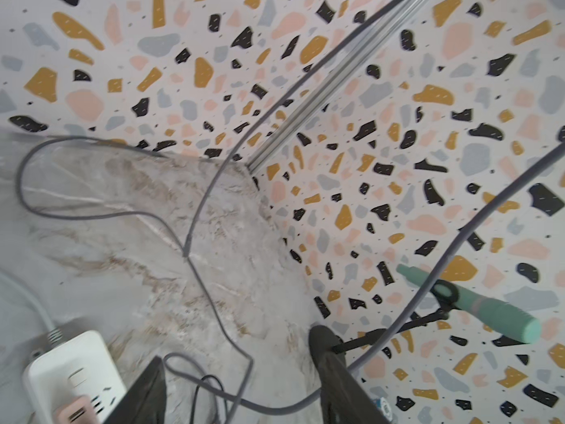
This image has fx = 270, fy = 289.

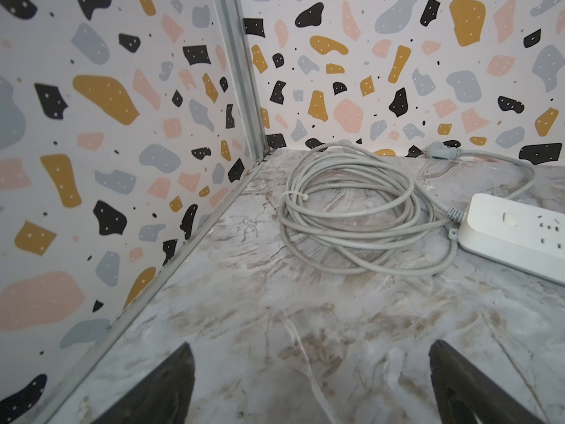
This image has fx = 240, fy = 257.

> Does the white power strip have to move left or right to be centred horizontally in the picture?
Left
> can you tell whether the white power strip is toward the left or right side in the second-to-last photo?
Left
